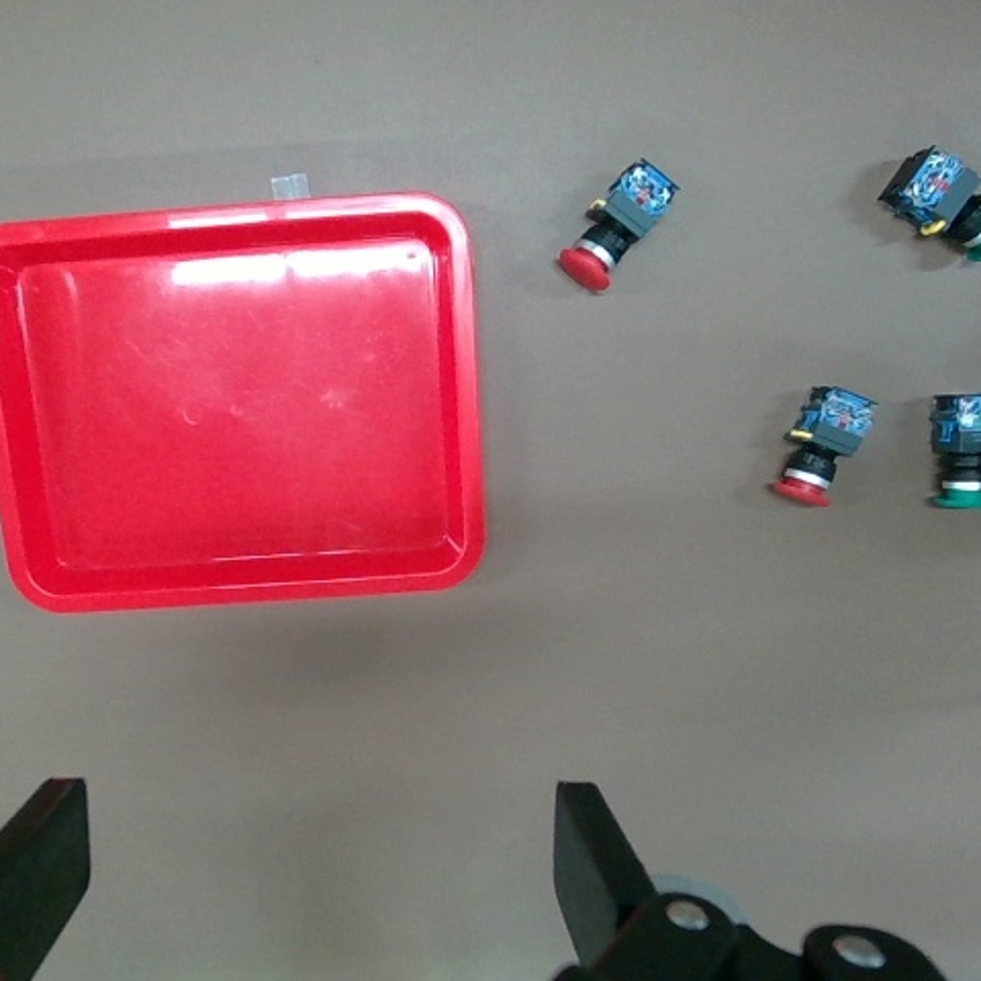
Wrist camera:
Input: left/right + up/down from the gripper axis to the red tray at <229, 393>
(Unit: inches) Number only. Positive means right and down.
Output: [-3.6, -4.0]
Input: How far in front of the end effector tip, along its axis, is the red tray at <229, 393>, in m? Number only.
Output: 0.395
